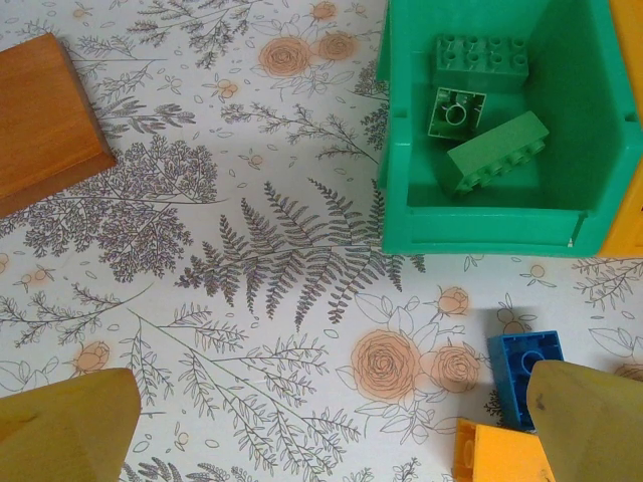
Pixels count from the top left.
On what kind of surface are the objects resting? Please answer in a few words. A white surface with a botanical print
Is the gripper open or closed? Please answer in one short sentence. The gripper is open.
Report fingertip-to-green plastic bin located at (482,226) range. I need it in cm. 15.4 centimetres
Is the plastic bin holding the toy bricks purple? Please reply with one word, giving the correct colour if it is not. Green
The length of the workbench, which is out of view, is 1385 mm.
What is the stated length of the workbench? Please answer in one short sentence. The stated length of the workbench is 1385 mm.
